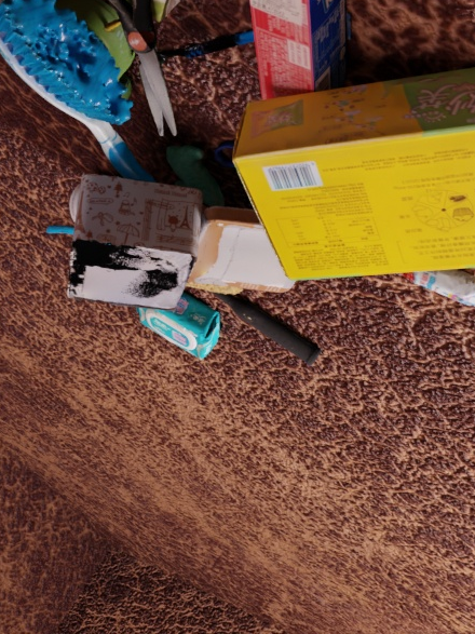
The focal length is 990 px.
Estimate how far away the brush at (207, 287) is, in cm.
118.9
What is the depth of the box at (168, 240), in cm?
106.9
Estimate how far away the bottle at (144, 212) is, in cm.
118.4
